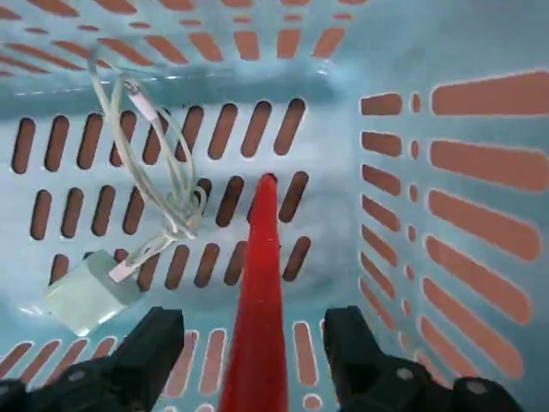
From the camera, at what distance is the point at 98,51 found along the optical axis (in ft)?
0.540

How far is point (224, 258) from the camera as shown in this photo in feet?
0.792

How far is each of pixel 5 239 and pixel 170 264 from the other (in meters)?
0.115

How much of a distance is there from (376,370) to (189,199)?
0.167m

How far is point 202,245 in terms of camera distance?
238 millimetres

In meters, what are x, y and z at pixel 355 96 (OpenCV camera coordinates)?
(0.049, -0.071, 0.208)

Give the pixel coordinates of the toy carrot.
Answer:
(262,283)

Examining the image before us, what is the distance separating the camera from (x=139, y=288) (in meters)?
0.245

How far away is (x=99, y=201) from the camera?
0.227 meters

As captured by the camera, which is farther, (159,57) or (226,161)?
(226,161)

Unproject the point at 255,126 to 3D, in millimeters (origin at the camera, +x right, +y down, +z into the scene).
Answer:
(-14, -54, 217)

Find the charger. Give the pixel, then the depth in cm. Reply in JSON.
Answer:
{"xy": [85, 296], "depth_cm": 22.8}

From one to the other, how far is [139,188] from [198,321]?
108 millimetres

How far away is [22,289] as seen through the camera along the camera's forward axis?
0.241 meters

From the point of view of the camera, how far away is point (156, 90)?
0.209m

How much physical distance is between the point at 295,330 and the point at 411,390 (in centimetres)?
15.2

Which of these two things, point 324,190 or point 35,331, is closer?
point 324,190

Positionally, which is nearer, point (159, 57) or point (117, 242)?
point (159, 57)

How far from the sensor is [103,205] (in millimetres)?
228
